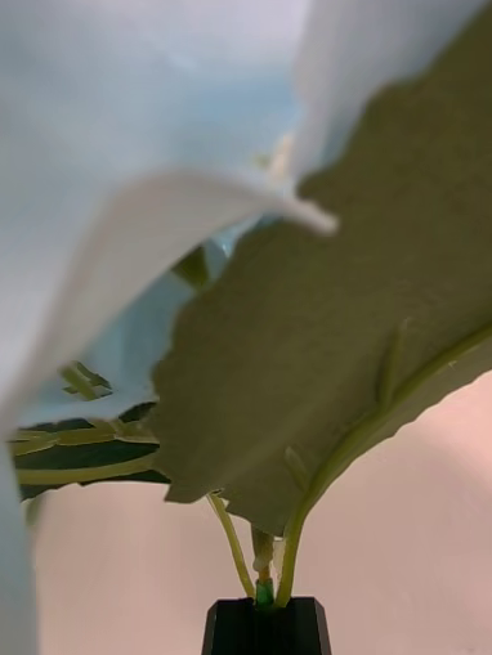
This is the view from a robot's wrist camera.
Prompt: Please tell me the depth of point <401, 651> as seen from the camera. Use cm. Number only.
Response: 23.2

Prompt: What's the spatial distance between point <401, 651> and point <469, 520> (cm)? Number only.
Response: 7.2

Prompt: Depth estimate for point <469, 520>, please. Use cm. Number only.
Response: 23.4

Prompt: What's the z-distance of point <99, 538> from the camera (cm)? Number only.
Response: 27.9

